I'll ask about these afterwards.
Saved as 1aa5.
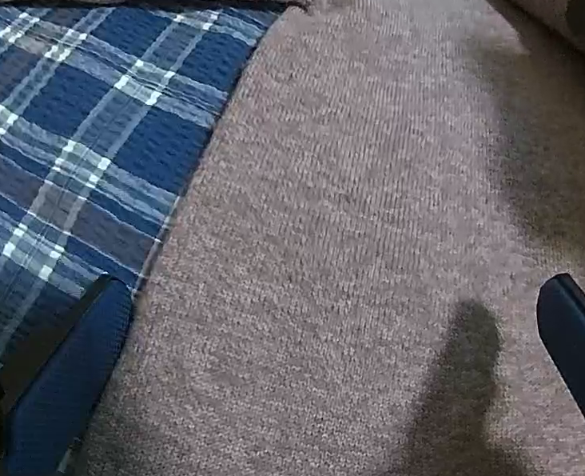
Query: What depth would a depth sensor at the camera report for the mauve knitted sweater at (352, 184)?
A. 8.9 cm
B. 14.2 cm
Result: B
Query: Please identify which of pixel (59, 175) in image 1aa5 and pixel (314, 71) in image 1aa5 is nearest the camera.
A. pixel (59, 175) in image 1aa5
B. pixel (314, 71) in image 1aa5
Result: A
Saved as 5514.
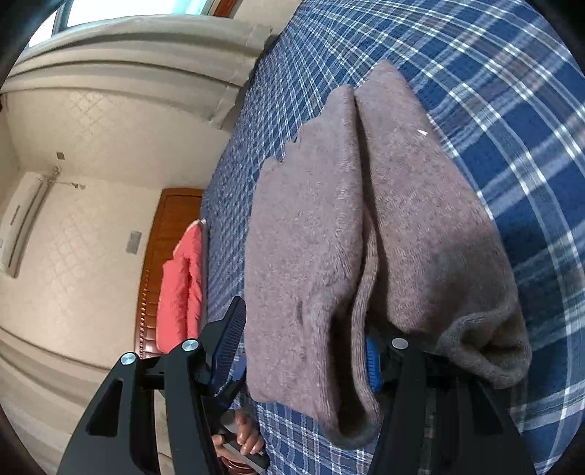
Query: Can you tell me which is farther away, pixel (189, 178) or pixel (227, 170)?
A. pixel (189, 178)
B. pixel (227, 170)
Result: A
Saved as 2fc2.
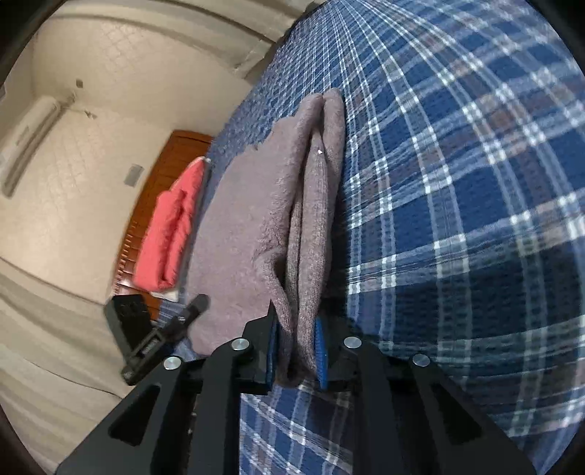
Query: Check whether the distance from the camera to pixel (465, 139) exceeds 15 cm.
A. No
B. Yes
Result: A
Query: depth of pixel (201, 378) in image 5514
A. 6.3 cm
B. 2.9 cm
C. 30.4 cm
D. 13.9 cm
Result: A
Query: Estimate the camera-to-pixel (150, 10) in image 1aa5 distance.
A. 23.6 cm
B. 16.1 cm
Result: B
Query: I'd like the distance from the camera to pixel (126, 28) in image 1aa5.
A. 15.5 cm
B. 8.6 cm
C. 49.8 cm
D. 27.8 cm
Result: A
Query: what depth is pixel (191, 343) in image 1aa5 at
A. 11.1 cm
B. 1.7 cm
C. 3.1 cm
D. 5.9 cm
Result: A
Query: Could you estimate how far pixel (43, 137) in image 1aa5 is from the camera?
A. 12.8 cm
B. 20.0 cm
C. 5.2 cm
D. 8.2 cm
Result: A
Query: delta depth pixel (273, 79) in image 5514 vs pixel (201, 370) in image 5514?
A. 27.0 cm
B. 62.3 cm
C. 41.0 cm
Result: C
